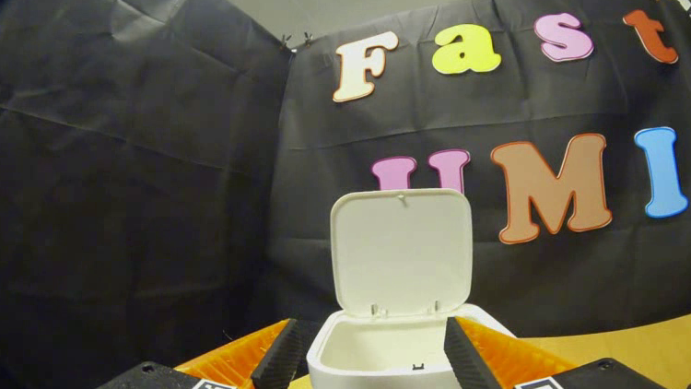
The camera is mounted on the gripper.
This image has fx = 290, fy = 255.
Compared to 100 mm, is the lid wider? yes
